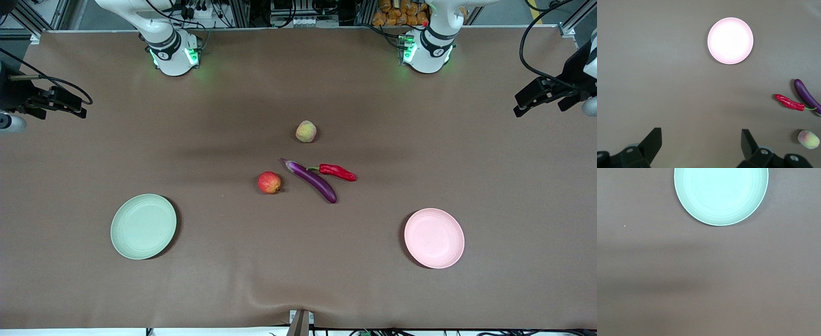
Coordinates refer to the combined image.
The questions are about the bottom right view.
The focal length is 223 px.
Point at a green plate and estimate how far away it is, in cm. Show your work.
Pixel: (721, 177)
Edges: (674, 178), (768, 178)
Apparent size = 768 - 674 = 94 px
Physical size ≈ 22.6 cm
Distance from the camera = focal length · physical size / apparent size = 223 · 22.6 / 94 = 53.6 cm
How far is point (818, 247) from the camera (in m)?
0.58
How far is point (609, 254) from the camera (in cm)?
60.4
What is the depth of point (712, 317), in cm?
64.2
